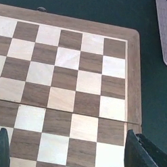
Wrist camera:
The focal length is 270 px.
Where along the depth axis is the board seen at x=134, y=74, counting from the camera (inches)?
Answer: Approximately 14 in.
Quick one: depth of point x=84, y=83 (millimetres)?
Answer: About 330 mm from the camera.
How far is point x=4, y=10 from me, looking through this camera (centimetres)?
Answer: About 36 cm.
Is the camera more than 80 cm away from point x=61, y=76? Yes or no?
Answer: no
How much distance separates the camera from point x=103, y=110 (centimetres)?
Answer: Looks like 32 cm.
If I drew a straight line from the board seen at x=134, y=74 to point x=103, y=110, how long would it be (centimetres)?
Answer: Best guess: 7 cm.
